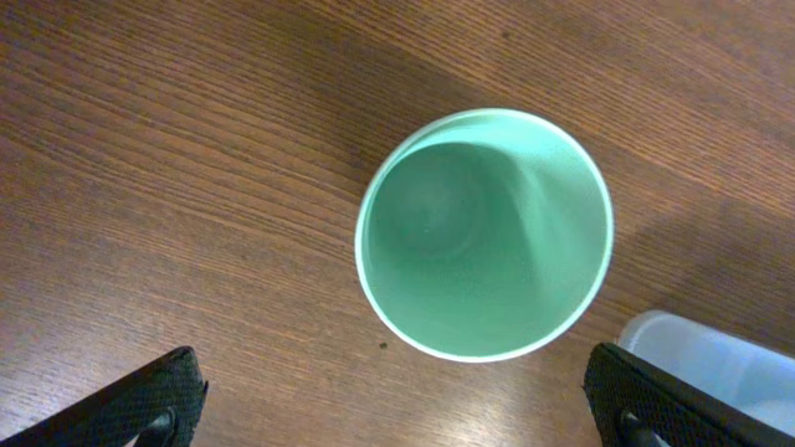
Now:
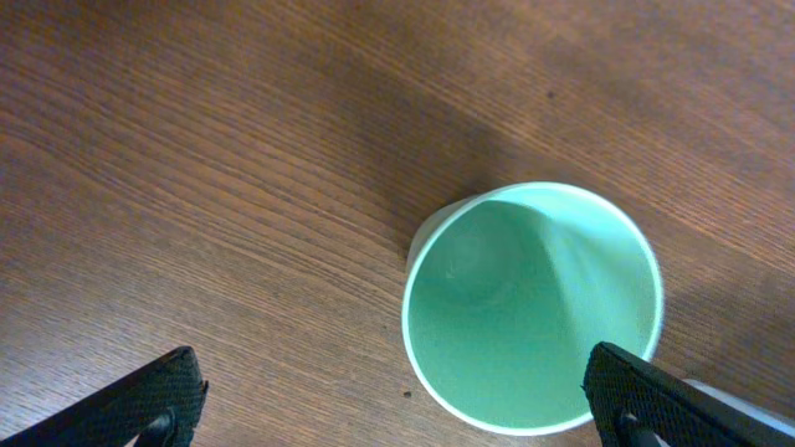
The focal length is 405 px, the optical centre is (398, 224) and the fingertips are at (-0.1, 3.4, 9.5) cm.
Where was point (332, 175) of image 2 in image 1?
[289, 132]
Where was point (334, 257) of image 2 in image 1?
[299, 215]
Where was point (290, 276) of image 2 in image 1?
[255, 237]
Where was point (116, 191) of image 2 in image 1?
[64, 163]
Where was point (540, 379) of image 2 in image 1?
[510, 310]
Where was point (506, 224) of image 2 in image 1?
[468, 170]
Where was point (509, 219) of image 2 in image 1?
[471, 164]
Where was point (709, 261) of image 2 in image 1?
[670, 194]
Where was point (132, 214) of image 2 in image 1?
[83, 185]
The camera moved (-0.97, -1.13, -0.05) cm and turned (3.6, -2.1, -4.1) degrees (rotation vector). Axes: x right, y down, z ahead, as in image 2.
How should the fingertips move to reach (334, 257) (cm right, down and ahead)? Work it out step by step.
Same point in image 1: (299, 215)
Lens distortion: small
Corrected for the turn = (299, 215) rotated by (-3.6, 2.1, 4.1) degrees = (315, 234)
Disparity in y = 234 - 257 = -23 px
Pixels from centre = 234 - 224 = 10 px
Depth = (focal length * move down - pixels from centre * move ahead) / disparity = (405 * (-1.13) - 10 * (-0.05)) / (-23) = (-457.65 - (-0.5)) / (-23) = -457.15 / (-23) = 19.9 cm
Right of the camera = (x - centre x) * depth / focal length = (334 - 398) * 19.9 / 405 = -3.1 cm
Down from the camera = (y - centre y) * depth / focal length = (257 - 224) * 19.9 / 405 = 1.6 cm
From the fingertips = (right, down, depth) - fingertips = (-3.1, 1.6, 19.9) - (-0.1, 3.4, 9.5) = (-3.0, -1.8, 10.4) cm
Between the fingers? no
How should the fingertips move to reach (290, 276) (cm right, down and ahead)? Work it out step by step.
Same point in image 1: (255, 237)
Lens distortion: small
Corrected for the turn = (255, 237) rotated by (-3.6, 2.1, 4.1) degrees = (270, 253)
Disparity in y = 253 - 276 = -23 px
Pixels from centre = 253 - 224 = 29 px
Depth = (focal length * move down - pixels from centre * move ahead) / disparity = (405 * (-1.13) - 29 * (-0.05)) / (-23) = (-457.65 - (-1.45)) / (-23) = -456.2 / (-23) = 19.8 cm
Right of the camera = (x - centre x) * depth / focal length = (290 - 398) * 19.8 / 405 = -5.3 cm
Down from the camera = (y - centre y) * depth / focal length = (276 - 224) * 19.8 / 405 = 2.5 cm
From the fingertips = (right, down, depth) - fingertips = (-5.3, 2.5, 19.8) - (-0.1, 3.4, 9.5) = (-5.2, -0.9, 10.3) cm
Between the fingers? no
